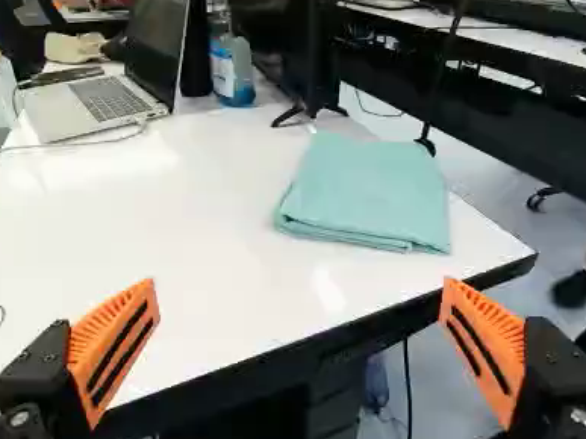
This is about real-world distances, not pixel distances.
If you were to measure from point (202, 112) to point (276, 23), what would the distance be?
219 millimetres

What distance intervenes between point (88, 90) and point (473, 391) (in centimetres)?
125.8

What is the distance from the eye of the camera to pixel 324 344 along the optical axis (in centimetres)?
30.7

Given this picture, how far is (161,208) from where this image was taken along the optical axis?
0.447m

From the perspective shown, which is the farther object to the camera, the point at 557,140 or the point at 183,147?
the point at 183,147

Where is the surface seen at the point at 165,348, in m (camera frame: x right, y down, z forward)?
(-0.100, 0.102, 0.289)

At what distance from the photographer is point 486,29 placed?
1.794 feet

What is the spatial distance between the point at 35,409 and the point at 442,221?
1.289 ft

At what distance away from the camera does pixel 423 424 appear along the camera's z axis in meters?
0.973

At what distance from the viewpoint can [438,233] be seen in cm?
39.1

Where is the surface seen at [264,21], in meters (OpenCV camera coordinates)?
(-0.055, -0.381, 0.681)

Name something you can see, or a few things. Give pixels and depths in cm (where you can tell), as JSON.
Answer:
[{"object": "laptop", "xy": [123, 82], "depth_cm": 82.0}, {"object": "folded green towel", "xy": [368, 191], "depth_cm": 45.1}, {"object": "white table", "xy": [152, 270]}, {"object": "blue-labelled bottle", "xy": [229, 59], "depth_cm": 67.7}]

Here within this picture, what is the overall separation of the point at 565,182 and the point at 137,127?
26.82 inches

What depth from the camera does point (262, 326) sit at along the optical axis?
1.000ft

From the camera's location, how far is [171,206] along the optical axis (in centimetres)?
44.9

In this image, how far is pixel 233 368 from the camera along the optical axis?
28.1 centimetres

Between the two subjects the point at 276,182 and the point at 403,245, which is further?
the point at 276,182

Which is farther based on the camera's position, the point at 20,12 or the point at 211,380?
the point at 20,12
